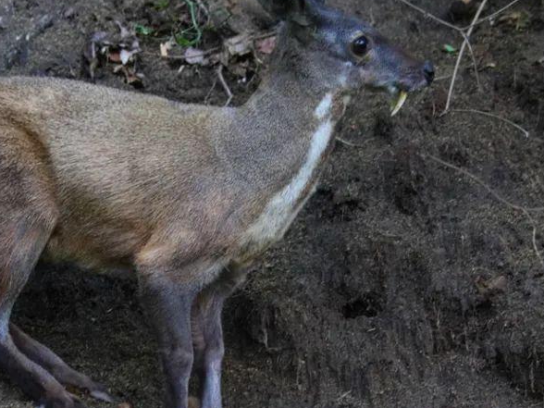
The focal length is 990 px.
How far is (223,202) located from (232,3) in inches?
113

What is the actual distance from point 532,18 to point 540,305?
106 inches

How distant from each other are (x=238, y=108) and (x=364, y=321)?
162cm

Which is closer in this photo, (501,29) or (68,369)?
(68,369)

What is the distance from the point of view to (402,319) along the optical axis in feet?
21.1

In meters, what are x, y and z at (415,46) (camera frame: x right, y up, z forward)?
(1.16, 1.26, 7.92)

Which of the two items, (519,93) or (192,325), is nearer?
(192,325)

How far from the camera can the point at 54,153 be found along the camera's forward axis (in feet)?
19.8

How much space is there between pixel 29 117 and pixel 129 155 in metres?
0.68

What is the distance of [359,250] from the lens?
266 inches

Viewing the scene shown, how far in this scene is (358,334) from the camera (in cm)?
643

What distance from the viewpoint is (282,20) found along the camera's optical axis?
6109mm

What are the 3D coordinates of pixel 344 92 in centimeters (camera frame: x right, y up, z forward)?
(45, 69, 609)

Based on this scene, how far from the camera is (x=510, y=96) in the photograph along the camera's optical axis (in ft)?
24.6

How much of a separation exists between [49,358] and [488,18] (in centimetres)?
409

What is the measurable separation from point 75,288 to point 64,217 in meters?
1.01

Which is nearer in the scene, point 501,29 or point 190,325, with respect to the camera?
point 190,325

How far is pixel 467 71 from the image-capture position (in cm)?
768

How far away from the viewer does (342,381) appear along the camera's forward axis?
6265mm

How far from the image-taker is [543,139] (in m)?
7.26

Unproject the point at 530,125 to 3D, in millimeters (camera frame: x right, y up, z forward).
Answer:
(1918, 583, 7323)
